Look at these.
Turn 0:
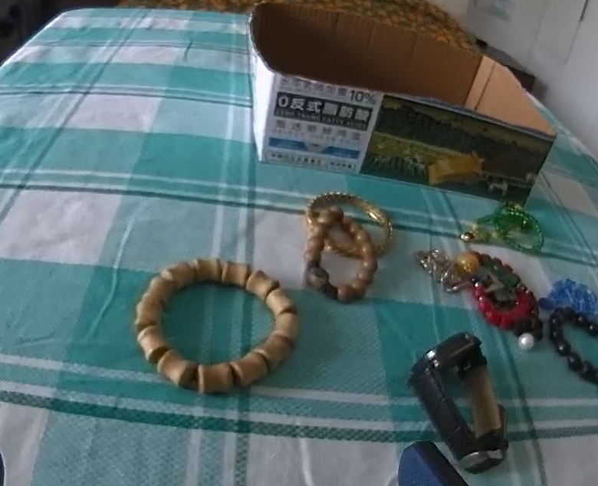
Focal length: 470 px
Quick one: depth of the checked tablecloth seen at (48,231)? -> 10.9 inches
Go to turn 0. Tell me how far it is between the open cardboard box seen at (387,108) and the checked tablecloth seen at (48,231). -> 10.5 inches
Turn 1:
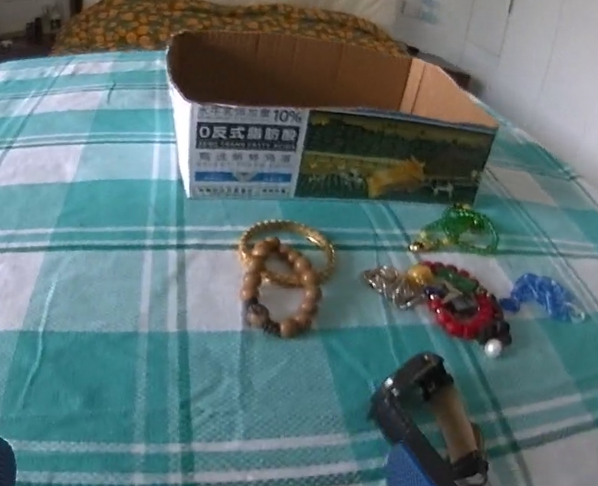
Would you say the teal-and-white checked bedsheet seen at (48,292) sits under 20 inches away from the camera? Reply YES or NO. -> YES
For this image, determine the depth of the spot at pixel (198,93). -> 19.9 inches
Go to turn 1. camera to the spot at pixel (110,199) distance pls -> 13.6 inches
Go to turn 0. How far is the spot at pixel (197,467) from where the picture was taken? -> 7.4 inches
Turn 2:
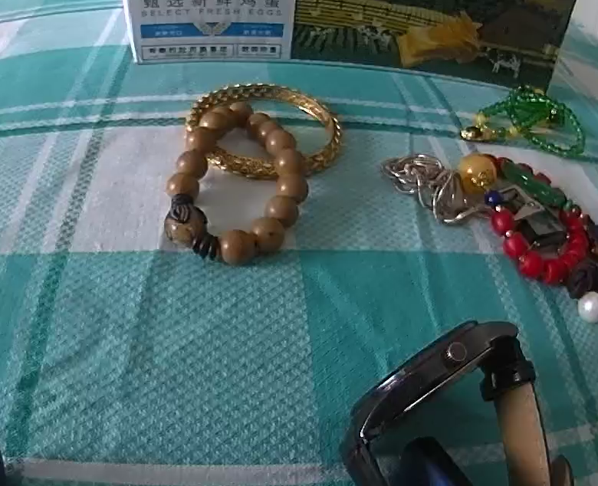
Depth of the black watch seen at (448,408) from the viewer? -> 4.9 inches
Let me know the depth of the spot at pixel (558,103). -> 10.0 inches
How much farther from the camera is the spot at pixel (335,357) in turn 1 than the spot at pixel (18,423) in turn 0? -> 3.1 inches
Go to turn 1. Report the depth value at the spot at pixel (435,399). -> 9.1 inches
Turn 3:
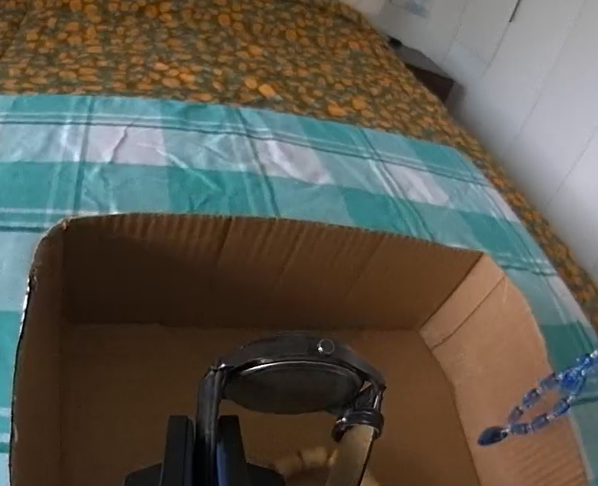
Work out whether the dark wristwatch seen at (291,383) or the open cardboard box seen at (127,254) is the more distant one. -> the open cardboard box
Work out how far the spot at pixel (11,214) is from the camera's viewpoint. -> 12.7 inches
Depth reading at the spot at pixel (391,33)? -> 98.7 inches
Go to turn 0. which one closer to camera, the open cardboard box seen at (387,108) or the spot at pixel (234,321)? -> the spot at pixel (234,321)
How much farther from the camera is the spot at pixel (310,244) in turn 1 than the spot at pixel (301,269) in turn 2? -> 7.4 inches
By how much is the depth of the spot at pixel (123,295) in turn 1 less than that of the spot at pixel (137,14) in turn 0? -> 17.6 inches
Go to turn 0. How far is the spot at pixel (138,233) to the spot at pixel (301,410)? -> 6.1 inches
